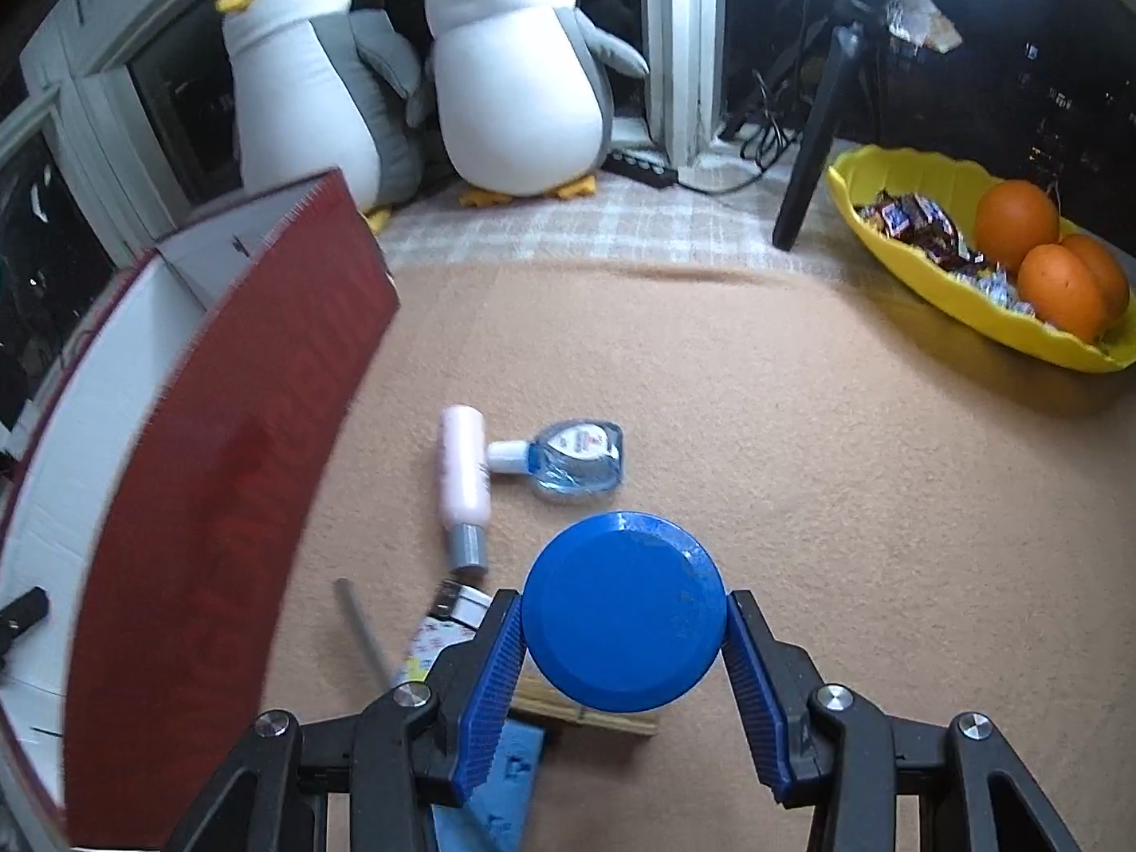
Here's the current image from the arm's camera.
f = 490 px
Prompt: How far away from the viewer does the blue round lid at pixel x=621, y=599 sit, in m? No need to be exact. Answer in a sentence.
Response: The distance between the lens and the blue round lid at pixel x=621, y=599 is 0.11 m.

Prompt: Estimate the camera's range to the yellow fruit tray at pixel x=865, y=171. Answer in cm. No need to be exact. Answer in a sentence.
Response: The yellow fruit tray at pixel x=865, y=171 is at a depth of 27 cm.

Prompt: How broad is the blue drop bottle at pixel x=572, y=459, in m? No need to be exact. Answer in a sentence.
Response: The estimated width of the blue drop bottle at pixel x=572, y=459 is 0.03 m.

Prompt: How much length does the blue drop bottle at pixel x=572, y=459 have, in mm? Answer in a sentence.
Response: The longest measurement of the blue drop bottle at pixel x=572, y=459 is around 58 mm.

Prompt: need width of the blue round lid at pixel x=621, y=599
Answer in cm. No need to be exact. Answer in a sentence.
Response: The span of the blue round lid at pixel x=621, y=599 from edge to edge is 5 cm.

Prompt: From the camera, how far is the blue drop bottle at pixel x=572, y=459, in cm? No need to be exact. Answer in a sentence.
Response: From the lens, the blue drop bottle at pixel x=572, y=459 is about 20 cm away.

